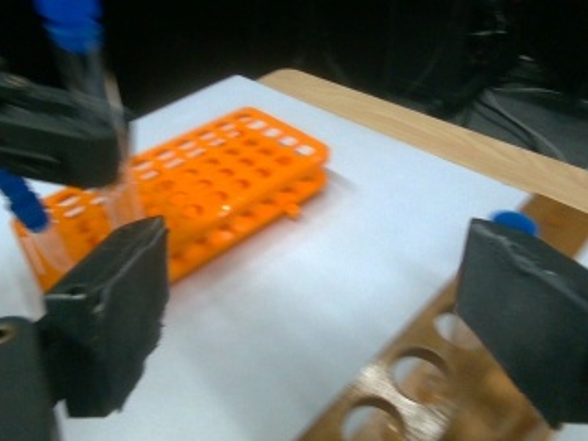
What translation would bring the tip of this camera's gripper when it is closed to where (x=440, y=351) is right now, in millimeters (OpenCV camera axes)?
(56, 47, 52)

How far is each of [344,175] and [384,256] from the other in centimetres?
10.9

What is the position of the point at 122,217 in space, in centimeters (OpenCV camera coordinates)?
(-6.9, -0.1, 15.7)

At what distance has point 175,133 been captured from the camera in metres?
0.480

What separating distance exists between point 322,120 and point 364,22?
3.892 ft

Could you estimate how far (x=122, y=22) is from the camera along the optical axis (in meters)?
0.985

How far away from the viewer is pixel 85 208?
31.0 centimetres

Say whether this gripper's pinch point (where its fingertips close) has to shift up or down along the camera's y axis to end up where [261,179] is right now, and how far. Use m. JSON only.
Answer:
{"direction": "up", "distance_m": 0.040}

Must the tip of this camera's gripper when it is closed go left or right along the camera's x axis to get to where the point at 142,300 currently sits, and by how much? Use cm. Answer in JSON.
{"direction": "left", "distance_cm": 3.3}

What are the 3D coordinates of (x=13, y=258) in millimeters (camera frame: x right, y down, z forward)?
(-249, 33, 339)

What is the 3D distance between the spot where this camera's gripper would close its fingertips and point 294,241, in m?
0.221

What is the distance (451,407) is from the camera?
0.490 ft

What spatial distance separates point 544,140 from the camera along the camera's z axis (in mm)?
1519

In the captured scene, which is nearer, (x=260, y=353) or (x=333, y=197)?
(x=260, y=353)

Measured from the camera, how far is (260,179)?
12.62 inches

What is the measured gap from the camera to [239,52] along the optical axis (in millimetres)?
1377

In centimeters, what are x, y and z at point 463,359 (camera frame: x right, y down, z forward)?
(6.7, 5.5, 16.2)

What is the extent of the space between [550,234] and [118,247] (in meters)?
0.210

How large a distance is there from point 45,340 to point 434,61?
160.3 centimetres

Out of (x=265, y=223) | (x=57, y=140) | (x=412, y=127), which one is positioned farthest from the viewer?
(x=412, y=127)

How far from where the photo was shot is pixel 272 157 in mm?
341

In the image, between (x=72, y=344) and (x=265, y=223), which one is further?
(x=265, y=223)

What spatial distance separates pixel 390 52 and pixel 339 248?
137.6 cm

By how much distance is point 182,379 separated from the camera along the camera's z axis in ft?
0.823

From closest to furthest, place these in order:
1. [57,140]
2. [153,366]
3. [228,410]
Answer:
1. [57,140]
2. [228,410]
3. [153,366]

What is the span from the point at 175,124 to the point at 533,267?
0.481 m
